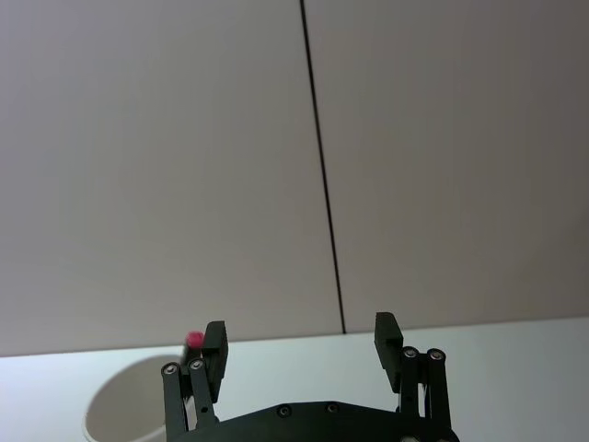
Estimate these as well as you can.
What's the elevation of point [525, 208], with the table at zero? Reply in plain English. Measured up from the table, point [525, 208] is at 153 millimeters.
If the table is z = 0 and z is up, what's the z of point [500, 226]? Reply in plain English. Relative to the table, the height of point [500, 226] is 133 millimeters.
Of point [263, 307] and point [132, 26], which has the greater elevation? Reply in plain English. Of point [263, 307] and point [132, 26], point [132, 26] is higher.
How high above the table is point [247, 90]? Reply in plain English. Point [247, 90] is 310 millimeters above the table.
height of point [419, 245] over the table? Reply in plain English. Point [419, 245] is 119 millimeters above the table.
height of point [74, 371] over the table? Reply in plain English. Measured up from the table, point [74, 371] is at 0 millimeters.
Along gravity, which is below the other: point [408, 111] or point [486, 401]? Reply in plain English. Of point [408, 111] and point [486, 401], point [486, 401] is lower.
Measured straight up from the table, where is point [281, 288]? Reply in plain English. Measured up from the table, point [281, 288] is at 75 millimeters.
